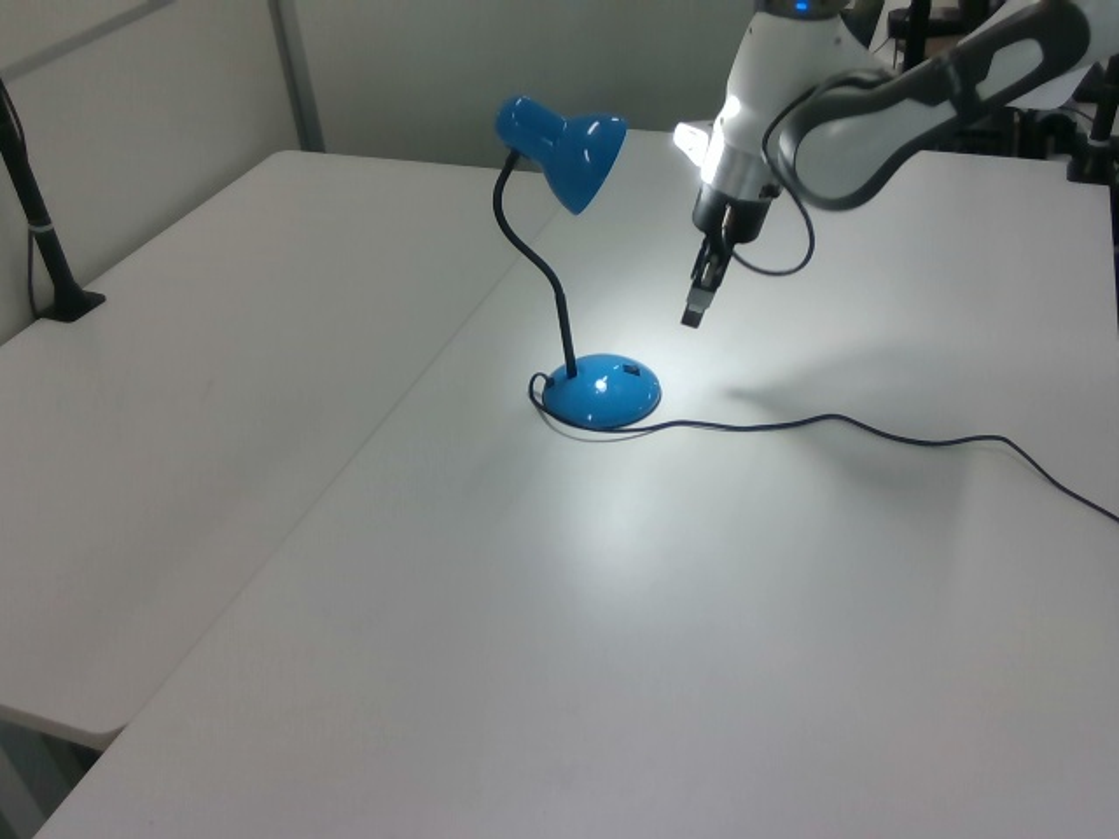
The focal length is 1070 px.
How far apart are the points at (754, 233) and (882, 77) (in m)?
0.199
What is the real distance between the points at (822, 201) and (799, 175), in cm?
3.3
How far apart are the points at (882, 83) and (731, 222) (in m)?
0.197
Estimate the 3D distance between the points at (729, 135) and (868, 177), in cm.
16.7
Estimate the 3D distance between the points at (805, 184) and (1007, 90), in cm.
17.5
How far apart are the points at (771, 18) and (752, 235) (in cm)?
22.0
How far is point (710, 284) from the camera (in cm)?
110.6
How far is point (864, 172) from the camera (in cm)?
91.2
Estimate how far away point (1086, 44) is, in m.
0.838
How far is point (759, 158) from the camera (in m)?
1.030
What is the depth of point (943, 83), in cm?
86.6
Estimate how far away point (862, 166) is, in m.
0.910
